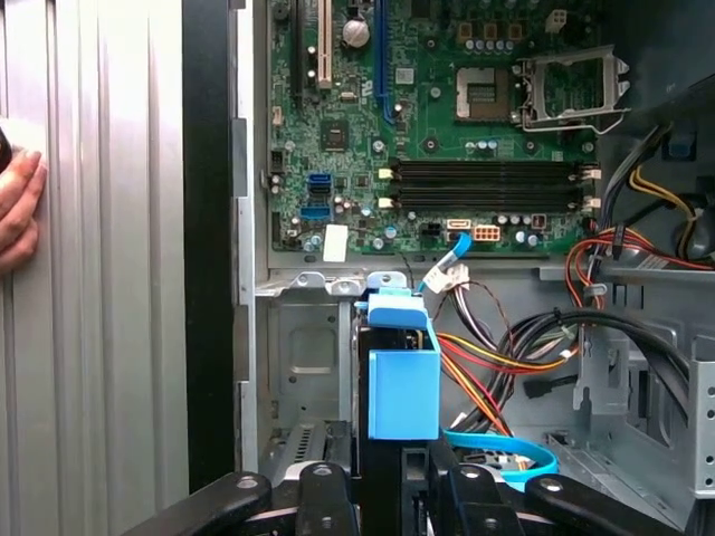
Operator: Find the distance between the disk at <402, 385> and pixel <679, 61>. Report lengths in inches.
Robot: 10.5
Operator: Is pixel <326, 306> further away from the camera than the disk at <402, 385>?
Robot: Yes.
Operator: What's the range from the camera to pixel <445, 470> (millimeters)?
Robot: 116
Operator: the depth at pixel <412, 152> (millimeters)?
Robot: 327
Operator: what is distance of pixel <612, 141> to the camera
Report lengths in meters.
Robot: 0.338
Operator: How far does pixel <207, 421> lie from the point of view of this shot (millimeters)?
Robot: 176
